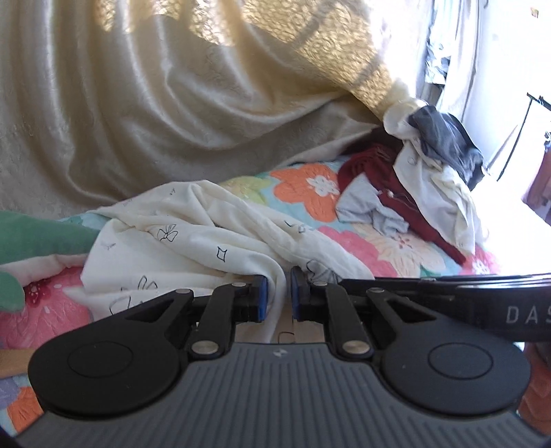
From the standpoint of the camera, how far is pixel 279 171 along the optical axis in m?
0.471

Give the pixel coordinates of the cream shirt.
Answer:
(193,241)

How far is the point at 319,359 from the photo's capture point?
56 mm

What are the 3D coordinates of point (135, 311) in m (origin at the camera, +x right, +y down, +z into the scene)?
(-0.048, 0.033, 0.073)

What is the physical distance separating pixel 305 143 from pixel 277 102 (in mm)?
120

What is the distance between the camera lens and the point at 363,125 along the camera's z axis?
545mm

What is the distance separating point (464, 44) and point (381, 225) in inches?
54.01

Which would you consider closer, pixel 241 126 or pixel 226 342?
pixel 226 342

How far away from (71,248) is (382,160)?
1.627ft

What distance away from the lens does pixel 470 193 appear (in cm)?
38.0

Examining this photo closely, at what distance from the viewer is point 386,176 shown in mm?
433

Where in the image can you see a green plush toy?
[38,238]

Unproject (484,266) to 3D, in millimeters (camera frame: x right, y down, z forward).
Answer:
(382, 99, 354)

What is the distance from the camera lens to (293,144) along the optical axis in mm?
600

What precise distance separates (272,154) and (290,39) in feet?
0.888

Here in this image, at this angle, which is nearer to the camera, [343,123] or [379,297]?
[379,297]

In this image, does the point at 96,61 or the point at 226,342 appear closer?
the point at 226,342

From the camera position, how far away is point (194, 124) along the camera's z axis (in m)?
0.477

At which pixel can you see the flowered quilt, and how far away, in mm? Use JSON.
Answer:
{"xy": [310, 193], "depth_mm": 422}

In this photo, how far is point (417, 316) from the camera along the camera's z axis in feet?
0.240
